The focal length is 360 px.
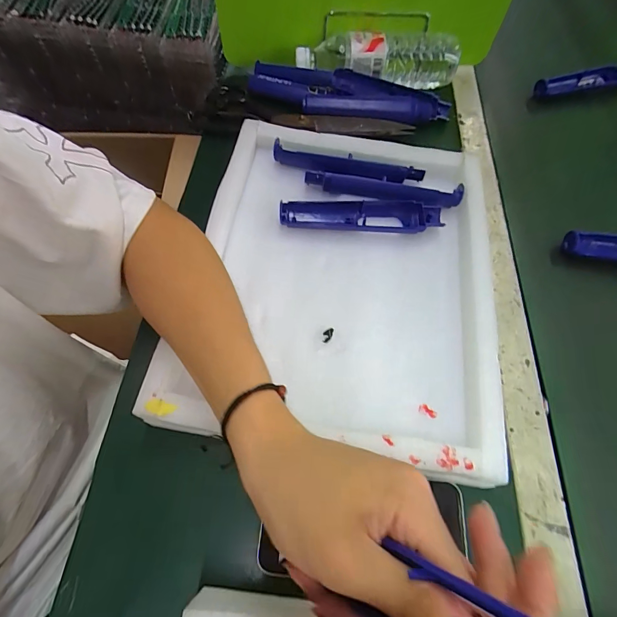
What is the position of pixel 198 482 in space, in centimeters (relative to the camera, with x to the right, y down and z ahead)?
(-9.3, 14.7, 29.9)

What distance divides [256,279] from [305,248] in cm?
6.3

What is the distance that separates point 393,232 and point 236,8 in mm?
498

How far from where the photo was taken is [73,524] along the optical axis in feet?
1.327

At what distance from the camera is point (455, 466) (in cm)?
26.4

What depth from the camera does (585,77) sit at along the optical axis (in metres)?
0.563

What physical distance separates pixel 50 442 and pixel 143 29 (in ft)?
2.743

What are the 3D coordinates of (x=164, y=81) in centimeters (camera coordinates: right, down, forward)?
(-31.2, -49.3, 77.1)

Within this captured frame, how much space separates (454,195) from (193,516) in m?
0.396

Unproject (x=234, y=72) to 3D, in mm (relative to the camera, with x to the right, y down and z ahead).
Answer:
(-114, -361, 544)

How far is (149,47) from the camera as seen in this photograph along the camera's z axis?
0.733 meters

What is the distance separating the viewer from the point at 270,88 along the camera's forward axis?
50.2cm

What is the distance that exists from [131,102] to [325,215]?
0.696 m

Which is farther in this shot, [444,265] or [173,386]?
[444,265]

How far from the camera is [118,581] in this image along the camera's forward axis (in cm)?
26.4

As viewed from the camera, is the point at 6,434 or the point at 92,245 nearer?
the point at 92,245

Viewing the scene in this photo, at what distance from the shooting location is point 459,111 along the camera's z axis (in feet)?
1.688

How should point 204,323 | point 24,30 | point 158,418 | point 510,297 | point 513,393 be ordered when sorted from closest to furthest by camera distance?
point 204,323, point 158,418, point 513,393, point 510,297, point 24,30

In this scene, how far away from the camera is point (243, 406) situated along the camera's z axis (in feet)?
0.688

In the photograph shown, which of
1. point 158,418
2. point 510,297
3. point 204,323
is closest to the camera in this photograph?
point 204,323

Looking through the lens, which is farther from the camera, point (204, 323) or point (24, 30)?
point (24, 30)

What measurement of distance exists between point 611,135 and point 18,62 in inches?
45.92

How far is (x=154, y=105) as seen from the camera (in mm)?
806
